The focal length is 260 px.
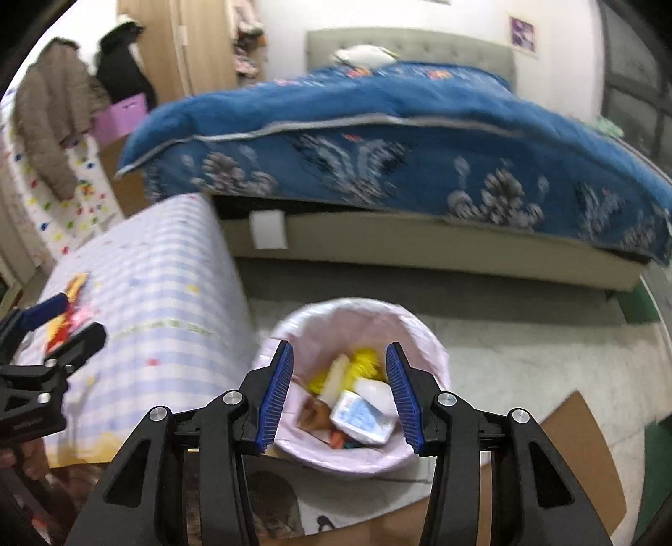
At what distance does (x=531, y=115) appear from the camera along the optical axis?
0.980 feet

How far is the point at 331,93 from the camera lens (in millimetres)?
378

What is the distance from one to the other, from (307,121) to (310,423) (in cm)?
50.5

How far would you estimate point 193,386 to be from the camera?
0.651 feet

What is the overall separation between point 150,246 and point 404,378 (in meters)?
0.400

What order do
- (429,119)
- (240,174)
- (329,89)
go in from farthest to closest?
(240,174), (329,89), (429,119)

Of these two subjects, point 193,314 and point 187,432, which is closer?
point 187,432

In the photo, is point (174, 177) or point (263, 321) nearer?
point (174, 177)

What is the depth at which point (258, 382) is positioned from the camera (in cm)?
8.5

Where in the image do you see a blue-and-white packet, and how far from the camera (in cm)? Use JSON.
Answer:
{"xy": [361, 416], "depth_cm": 38.7}

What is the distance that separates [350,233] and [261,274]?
404mm

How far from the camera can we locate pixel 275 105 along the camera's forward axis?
0.391 metres

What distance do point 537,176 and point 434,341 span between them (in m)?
0.387

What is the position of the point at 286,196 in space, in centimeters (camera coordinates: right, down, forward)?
(-11.6, -19.3, 53.3)

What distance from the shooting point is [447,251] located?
0.599m

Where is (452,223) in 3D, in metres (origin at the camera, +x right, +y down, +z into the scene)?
(0.253, -0.138, 0.531)

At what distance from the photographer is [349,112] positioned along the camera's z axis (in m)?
0.372

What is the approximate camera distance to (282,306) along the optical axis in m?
0.772

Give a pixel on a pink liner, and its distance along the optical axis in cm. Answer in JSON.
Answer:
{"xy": [424, 336], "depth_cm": 36.2}
